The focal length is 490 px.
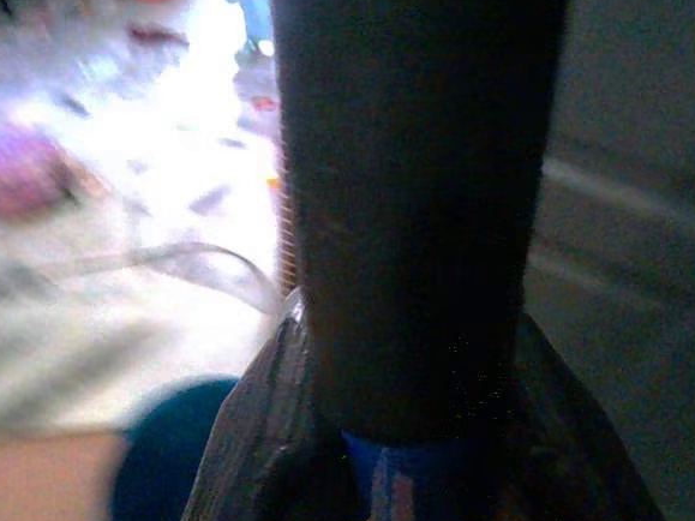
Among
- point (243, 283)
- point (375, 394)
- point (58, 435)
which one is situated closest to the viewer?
point (375, 394)

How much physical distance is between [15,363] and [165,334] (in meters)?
0.270

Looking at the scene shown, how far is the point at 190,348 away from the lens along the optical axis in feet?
3.185

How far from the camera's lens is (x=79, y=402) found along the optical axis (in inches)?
34.78

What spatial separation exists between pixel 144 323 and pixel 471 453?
103.7 centimetres

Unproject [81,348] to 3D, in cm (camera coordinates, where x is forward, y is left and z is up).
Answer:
(95.0, 51.8, -17.2)

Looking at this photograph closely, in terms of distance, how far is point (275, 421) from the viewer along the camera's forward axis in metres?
0.060

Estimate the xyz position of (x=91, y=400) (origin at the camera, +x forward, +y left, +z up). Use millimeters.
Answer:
(888, 465, -255)

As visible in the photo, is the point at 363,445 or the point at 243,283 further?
the point at 243,283

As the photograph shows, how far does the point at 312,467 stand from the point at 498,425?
2.4 centimetres

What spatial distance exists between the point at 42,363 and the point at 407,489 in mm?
1056

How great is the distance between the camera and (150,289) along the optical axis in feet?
3.490

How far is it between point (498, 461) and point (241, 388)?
0.121 feet

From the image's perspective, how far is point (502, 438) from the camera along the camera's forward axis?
62 mm

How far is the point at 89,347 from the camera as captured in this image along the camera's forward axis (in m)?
0.953

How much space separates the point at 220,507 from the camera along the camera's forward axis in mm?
54

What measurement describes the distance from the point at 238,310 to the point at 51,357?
36.1 cm

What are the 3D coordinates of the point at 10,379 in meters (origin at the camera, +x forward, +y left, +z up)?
(0.901, 0.621, -0.220)

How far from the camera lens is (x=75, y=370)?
3.020 feet

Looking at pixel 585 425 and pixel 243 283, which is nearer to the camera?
pixel 585 425

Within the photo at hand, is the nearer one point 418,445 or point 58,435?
point 418,445

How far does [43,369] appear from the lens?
3.012 feet

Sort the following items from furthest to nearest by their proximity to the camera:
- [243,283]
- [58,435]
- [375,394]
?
[243,283], [58,435], [375,394]
